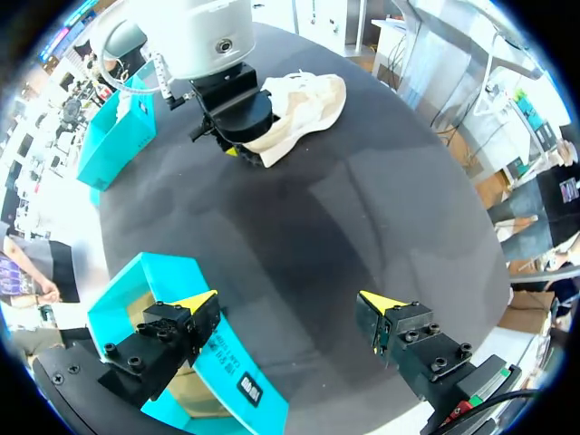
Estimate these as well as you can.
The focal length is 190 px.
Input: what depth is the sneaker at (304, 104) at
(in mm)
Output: 299 mm
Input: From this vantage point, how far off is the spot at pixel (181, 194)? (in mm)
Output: 380 mm
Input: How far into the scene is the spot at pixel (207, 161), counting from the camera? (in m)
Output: 0.390 m
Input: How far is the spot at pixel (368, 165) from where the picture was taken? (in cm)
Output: 35.0 cm
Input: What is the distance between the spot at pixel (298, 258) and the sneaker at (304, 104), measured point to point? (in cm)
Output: 27.6 cm
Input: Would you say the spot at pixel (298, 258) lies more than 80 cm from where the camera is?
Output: nope
